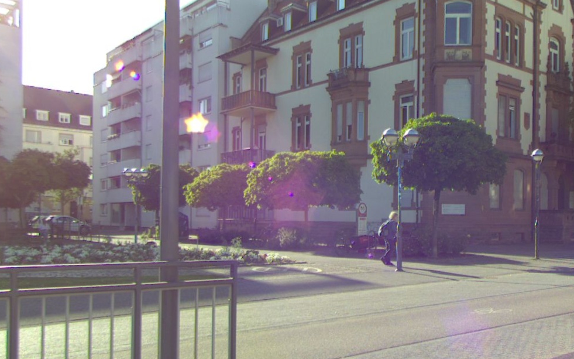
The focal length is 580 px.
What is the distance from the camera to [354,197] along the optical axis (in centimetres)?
2825

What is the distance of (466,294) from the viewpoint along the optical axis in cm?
1004

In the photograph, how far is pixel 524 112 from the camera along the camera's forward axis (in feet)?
105

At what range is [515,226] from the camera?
1218 inches

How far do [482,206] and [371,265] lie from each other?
49.1 ft

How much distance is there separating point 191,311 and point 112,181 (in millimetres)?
60239

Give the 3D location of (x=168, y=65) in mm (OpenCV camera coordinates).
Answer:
(-781, -722, 4006)

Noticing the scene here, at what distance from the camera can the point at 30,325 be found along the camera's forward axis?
27.4 ft

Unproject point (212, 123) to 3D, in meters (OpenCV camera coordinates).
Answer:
(-5.96, -4.32, 48.60)

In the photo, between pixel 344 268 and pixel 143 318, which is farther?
pixel 344 268

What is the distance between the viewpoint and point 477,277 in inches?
551

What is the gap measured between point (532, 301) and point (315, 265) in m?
8.32

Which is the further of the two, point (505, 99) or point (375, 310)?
point (505, 99)

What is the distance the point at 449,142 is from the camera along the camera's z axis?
19432mm

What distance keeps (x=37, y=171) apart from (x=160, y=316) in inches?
914

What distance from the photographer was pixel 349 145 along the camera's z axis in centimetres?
3408

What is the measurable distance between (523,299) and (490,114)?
73.8 ft

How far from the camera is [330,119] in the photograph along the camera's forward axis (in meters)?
36.4

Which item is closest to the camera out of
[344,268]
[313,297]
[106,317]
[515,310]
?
[515,310]

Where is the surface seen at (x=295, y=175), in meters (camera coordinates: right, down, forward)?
(0.46, -0.14, 27.20)

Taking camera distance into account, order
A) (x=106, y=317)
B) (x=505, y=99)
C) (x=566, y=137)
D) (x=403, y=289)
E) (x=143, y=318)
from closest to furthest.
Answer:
(x=143, y=318) → (x=106, y=317) → (x=403, y=289) → (x=505, y=99) → (x=566, y=137)

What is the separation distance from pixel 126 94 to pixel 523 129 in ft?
146
